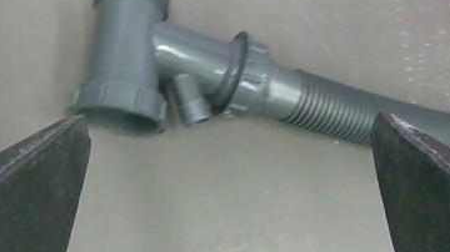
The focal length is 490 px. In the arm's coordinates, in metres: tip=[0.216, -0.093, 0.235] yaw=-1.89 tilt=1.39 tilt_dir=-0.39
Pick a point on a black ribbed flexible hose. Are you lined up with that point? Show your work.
Black ribbed flexible hose: at (336, 110)
Spot straight below the gripper: (121, 240)
Error right in the image: about 0.153 m
Error up in the image: about 0.099 m
Image right, in the arm's axes = (cos(yaw), sin(yaw)) = (cos(-1.89), sin(-1.89)) = (-0.314, -0.949)
Image up, in the arm's axes = (-sin(yaw), cos(yaw)) = (0.949, -0.314)
Move = error right * image right + error up * image up = 0.153 * (-0.314, -0.949) + 0.099 * (0.949, -0.314) = (0.046, -0.176) m
Goal = tip + move = (0.216, -0.093) + (0.046, -0.176) = (0.262, -0.269) m
Distance to move = sqrt(0.046^2 + (-0.176)^2) = 0.182 m
Lined up (within 0.02 m)? 0.182 >= 0.02, so no
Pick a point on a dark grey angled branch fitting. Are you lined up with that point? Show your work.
Dark grey angled branch fitting: at (141, 51)
Spot straight below the gripper: (121, 240)
Error right in the image: about -0.008 m, after correcting for the viewing angle (in raw pixels, the point is right of the landing spot)
Error up in the image: about 0.112 m
Image right, in the arm's axes = (cos(yaw), sin(yaw)) = (cos(-1.89), sin(-1.89)) = (-0.314, -0.949)
Image up, in the arm's axes = (-sin(yaw), cos(yaw)) = (0.949, -0.314)
Move = error right * image right + error up * image up = -0.008 * (-0.314, -0.949) + 0.112 * (0.949, -0.314) = (0.109, -0.028) m
Goal = tip + move = (0.216, -0.093) + (0.109, -0.028) = (0.325, -0.121) m
Distance to move = sqrt(0.109^2 + (-0.028)^2) = 0.113 m
Lined up (within 0.02 m)? 0.113 >= 0.02, so no
